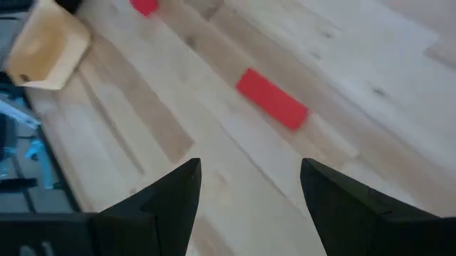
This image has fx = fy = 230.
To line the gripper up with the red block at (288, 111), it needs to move 0.05 m to the right.
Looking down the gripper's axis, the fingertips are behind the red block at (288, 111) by 0.15 m.
